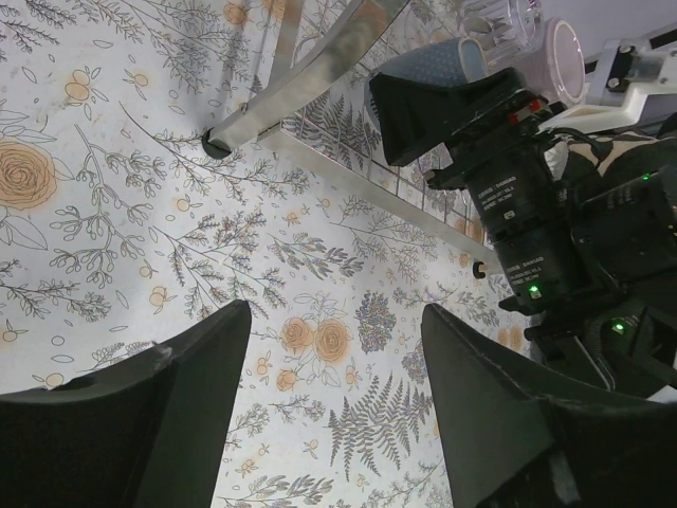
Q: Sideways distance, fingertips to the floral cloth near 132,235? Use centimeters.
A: left 13 cm
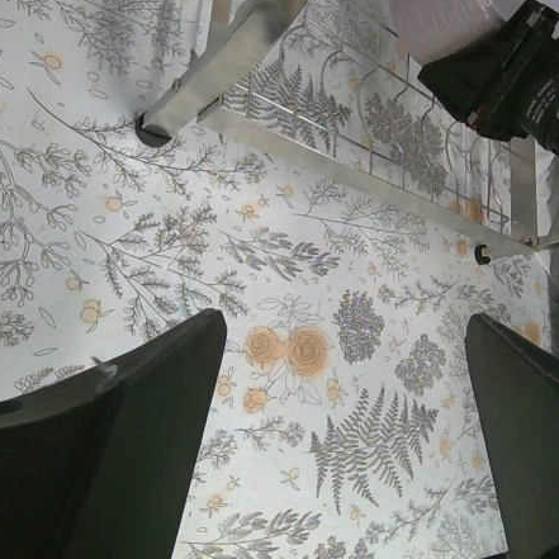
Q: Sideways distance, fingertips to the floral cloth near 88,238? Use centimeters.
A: left 15 cm
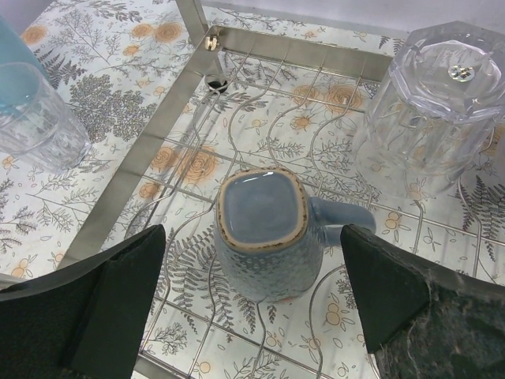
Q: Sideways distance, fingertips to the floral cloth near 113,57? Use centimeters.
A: left 19 cm
